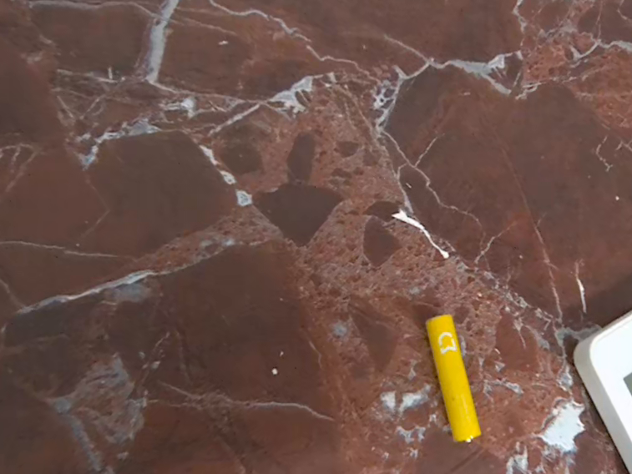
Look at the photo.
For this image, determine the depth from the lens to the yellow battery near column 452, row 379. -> Approx. 197 millimetres.
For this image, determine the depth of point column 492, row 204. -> Approx. 230 millimetres.
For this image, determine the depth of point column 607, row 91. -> Approx. 255 millimetres.
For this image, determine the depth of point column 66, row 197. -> Approx. 214 millimetres.
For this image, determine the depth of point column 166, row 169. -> Approx. 221 millimetres.
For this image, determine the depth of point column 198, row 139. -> Approx. 226 millimetres.
